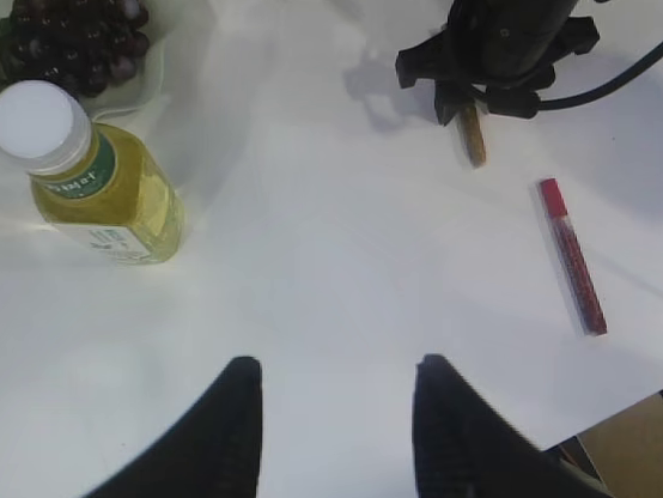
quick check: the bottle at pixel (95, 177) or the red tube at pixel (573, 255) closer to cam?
It's the bottle.
